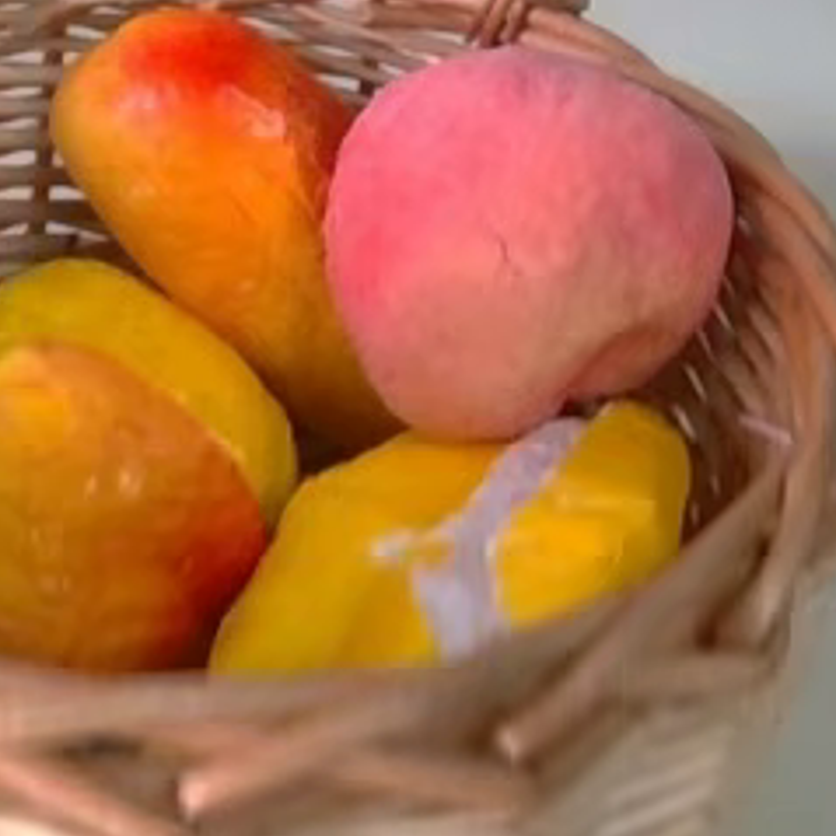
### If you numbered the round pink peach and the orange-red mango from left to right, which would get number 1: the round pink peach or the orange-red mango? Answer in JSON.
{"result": "the orange-red mango"}

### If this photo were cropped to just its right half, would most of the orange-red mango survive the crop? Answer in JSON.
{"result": "no"}

